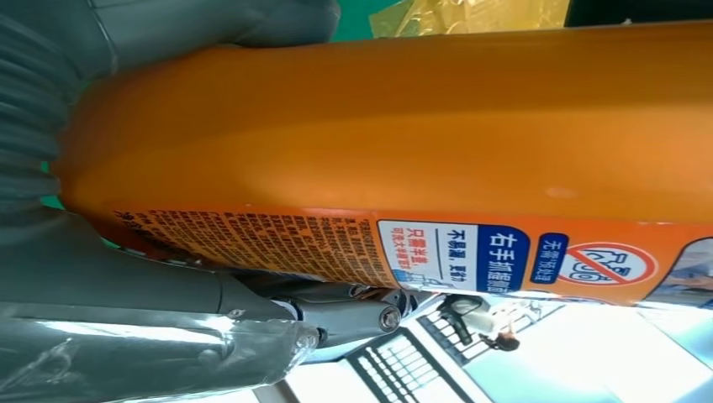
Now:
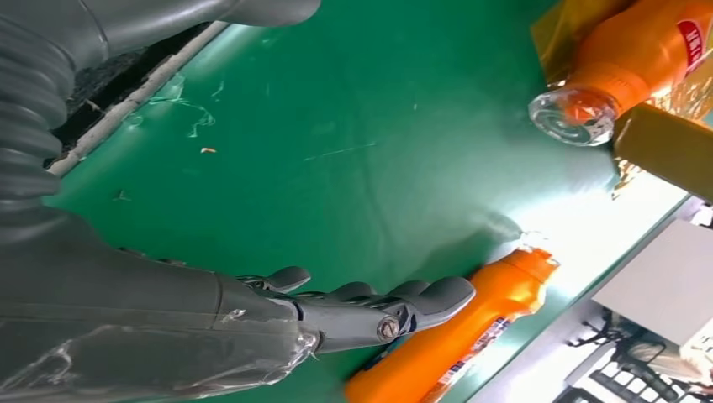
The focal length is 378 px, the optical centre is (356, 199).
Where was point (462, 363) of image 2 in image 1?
hidden
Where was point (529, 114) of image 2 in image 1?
hidden
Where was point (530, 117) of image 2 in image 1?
hidden
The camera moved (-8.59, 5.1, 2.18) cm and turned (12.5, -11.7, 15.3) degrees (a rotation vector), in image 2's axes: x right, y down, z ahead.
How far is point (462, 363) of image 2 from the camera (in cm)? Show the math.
Match in image 1: hidden, so can't triangulate
Depth by eye: about 32.9 cm
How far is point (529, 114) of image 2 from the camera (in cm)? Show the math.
Match in image 1: hidden, so can't triangulate
Depth by eye: about 31.7 cm
